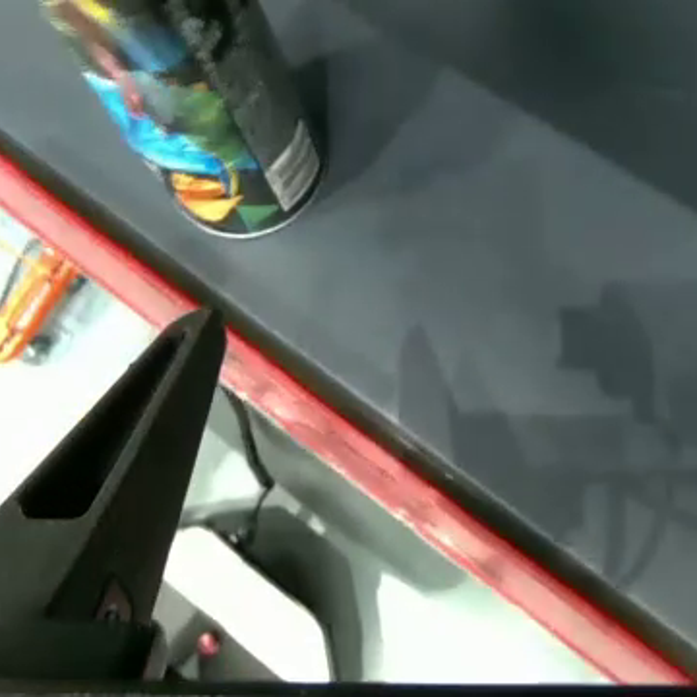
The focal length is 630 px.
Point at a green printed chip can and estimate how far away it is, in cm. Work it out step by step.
Pixel: (215, 117)
Edge pixels: (122, 134), (276, 44)
Apparent span = √((276 − 122)² + (134 − 44)²) = 178 px
Real span ≈ 6.2 cm
Distance = focal length × real span ÷ apparent span = 630 × 6.2 ÷ 178 = 21.9 cm
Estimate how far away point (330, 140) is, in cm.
29.0
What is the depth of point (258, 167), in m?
0.238
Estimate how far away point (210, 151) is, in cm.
22.3
